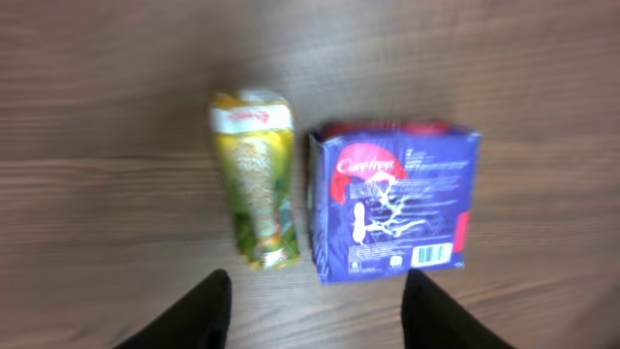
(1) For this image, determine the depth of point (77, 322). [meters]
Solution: The camera is 0.291 meters from point (77, 322).
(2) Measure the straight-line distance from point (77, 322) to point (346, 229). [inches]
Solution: My estimate is 10.5 inches.
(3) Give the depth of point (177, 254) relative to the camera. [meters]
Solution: Approximately 0.285 meters.
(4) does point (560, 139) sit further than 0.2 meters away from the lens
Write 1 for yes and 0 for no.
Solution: 1
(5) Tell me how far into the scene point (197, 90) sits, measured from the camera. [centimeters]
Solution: The depth is 24.7 centimeters.
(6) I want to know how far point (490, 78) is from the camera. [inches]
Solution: 11.0 inches, roughly.
